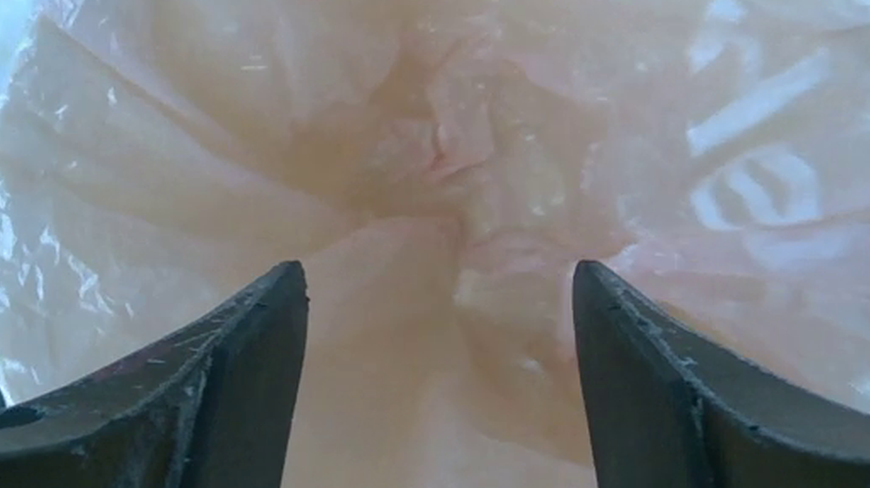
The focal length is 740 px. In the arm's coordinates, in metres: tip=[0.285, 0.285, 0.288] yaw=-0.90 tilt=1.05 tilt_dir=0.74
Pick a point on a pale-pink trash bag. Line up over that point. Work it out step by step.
Pale-pink trash bag: at (460, 41)
Where the gripper would land: (499, 291)
Gap right in the image ≈ -0.012 m
Gap up in the image ≈ 0.105 m
Image right, in the arm's axes = (cos(yaw), sin(yaw)) = (cos(-0.90), sin(-0.90)) = (0.622, -0.783)
Image up, in the arm's axes = (-sin(yaw), cos(yaw)) = (0.783, 0.622)
Move = gap right × image right + gap up × image up = -0.012 × (0.622, -0.783) + 0.105 × (0.783, 0.622) = (0.075, 0.075) m
Target = tip + move = (0.285, 0.285) + (0.075, 0.075) = (0.360, 0.360) m
Length of the move = √(0.075² + 0.075²) = 0.106 m
Lined up already (within 0.02 m)? 0.106 ≥ 0.02, so no
